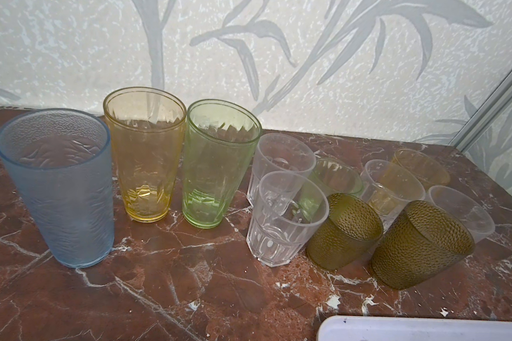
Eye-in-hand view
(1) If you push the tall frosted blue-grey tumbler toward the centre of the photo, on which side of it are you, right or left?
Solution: left
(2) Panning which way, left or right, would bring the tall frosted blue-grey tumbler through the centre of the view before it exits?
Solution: left
